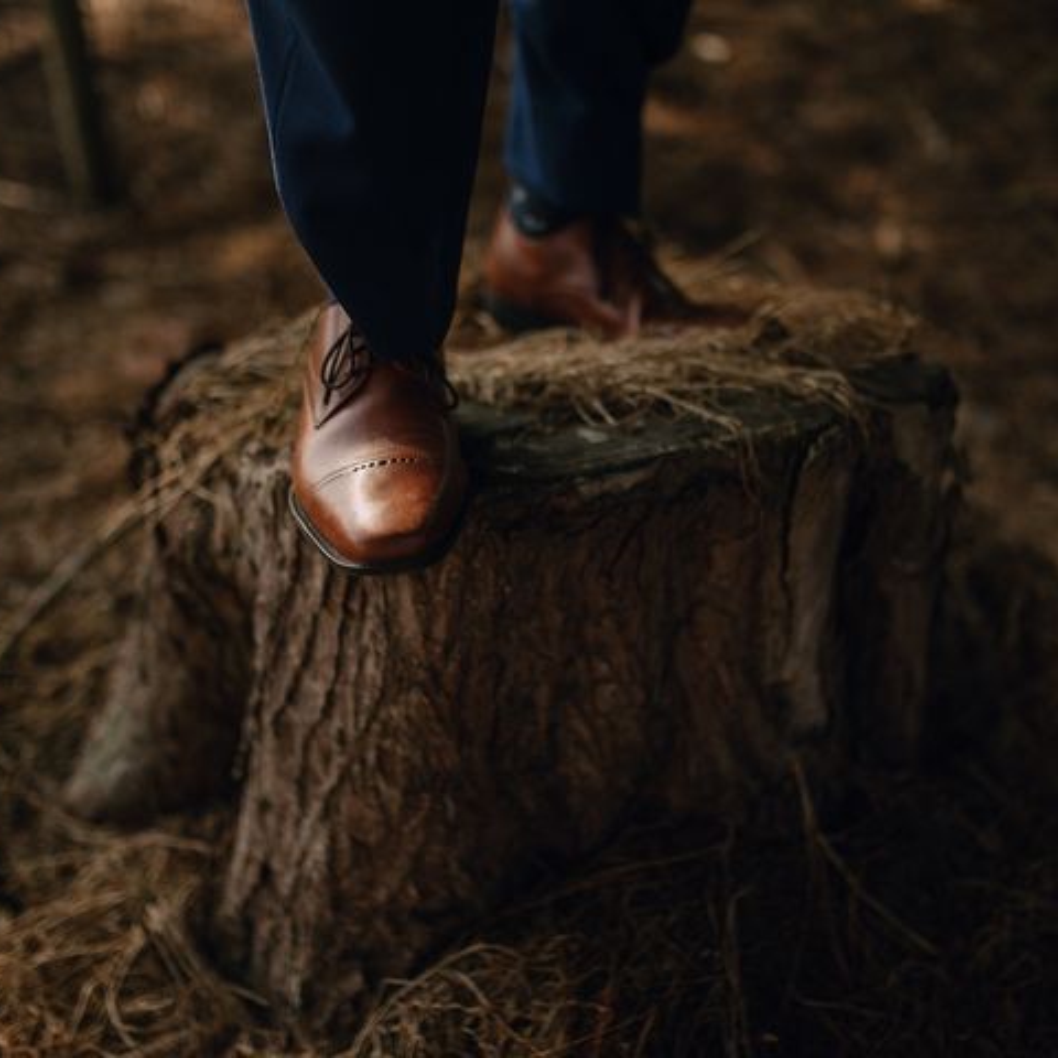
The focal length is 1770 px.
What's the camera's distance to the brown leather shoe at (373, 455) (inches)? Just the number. 42.7
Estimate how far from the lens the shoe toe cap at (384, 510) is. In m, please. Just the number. 1.046
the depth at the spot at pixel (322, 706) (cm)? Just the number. 116.8
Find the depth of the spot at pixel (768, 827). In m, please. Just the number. 1.267
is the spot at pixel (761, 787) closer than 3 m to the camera yes
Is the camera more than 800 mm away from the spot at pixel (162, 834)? yes
